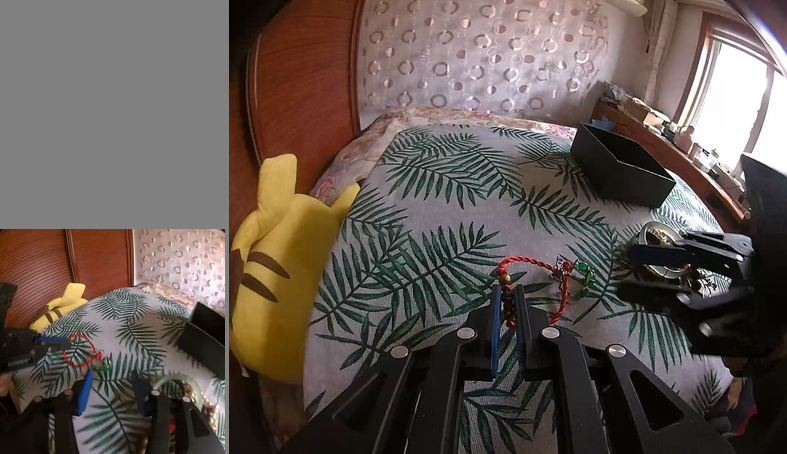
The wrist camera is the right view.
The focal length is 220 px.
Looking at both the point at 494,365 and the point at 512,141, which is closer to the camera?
the point at 494,365

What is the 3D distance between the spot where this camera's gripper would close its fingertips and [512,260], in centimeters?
3.0

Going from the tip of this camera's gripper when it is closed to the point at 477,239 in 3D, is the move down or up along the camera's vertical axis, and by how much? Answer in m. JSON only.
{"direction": "up", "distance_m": 0.033}

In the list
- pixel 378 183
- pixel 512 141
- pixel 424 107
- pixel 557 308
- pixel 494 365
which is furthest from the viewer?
pixel 424 107

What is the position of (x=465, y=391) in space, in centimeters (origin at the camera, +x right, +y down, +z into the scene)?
(-2.4, 8.8, 9.9)

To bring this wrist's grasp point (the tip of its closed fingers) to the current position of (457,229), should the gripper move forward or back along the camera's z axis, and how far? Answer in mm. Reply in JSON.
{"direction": "forward", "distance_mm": 46}

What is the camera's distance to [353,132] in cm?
83.5

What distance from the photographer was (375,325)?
0.364 feet

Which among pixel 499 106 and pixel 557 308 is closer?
pixel 557 308

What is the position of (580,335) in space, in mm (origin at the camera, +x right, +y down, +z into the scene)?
(51, 69, 134)

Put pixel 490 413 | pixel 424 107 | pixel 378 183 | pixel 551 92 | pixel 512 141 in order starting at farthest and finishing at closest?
pixel 551 92 → pixel 424 107 → pixel 512 141 → pixel 378 183 → pixel 490 413

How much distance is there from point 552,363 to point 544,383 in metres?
0.06

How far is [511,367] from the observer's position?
11.3 centimetres

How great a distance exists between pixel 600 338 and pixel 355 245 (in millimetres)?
205

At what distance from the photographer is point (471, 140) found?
29.6 cm

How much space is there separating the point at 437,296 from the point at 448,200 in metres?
0.10

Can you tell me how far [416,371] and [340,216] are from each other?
482 mm

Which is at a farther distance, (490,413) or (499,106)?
(499,106)

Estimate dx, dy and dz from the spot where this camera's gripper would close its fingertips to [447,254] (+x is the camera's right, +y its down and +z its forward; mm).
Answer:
(-46, -22, 29)

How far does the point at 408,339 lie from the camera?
0.365 feet

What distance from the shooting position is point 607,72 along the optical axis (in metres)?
1.54

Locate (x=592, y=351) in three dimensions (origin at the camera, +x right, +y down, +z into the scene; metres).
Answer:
(0.033, 0.045, 0.071)

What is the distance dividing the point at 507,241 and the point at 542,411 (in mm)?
131

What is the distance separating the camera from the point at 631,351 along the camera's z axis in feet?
0.42

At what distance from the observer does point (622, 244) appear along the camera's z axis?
0.673ft

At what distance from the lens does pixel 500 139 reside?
312 mm

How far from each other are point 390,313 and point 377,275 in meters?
0.03
